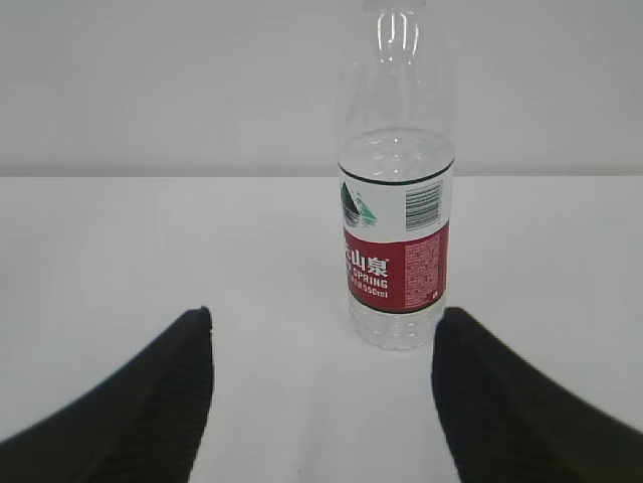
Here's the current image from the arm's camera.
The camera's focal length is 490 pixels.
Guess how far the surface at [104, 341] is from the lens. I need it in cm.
Approx. 34.3 cm.
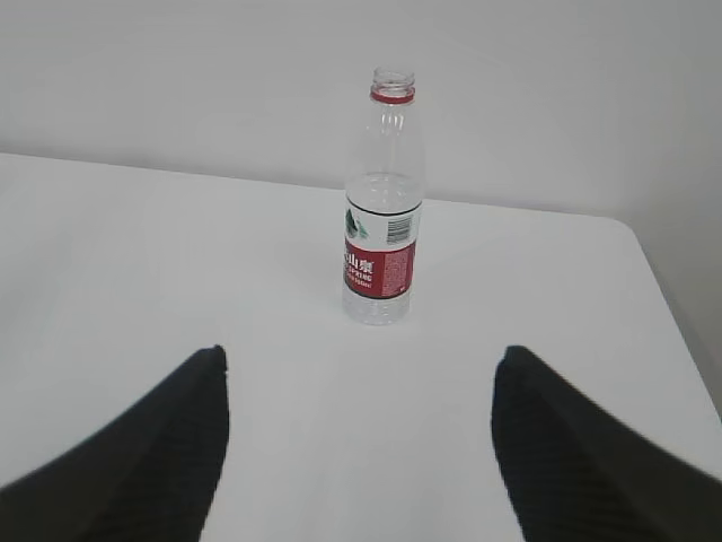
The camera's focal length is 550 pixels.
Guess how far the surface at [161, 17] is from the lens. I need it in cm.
Approx. 60.4 cm.
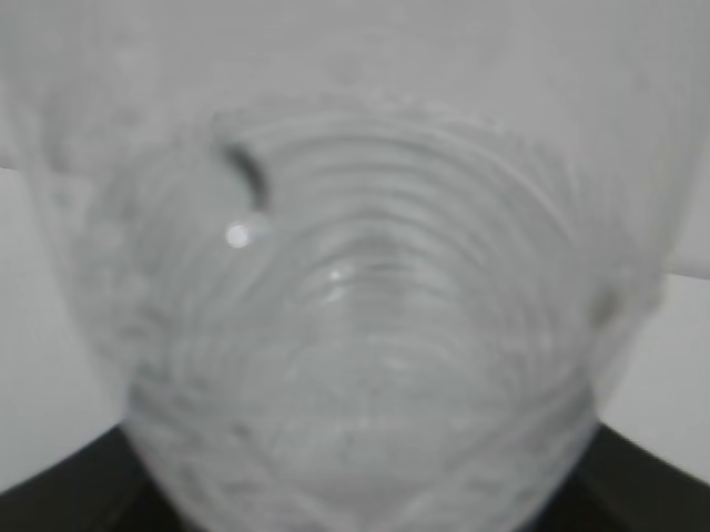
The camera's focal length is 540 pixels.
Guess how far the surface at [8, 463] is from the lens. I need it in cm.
Approx. 28.4 cm.
